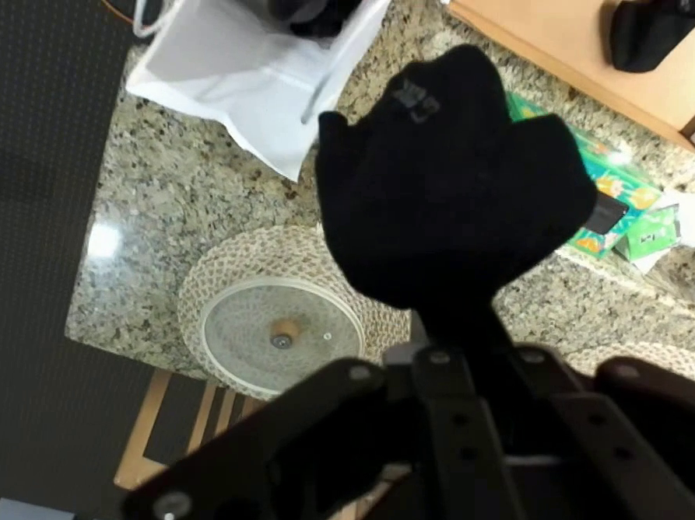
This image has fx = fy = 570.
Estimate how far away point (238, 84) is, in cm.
53.3
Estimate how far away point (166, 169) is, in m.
0.708
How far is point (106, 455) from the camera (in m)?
2.736
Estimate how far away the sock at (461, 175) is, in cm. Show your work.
True size: about 6.6 cm
Edge pixels: (331, 251), (560, 119)
Size in pixels = sqrt((560 - 331)^2 + (251 - 119)^2) = 264 px
Depth = focal length * true size / size in pixels = 570 * 6.6 / 264 = 14.2 cm
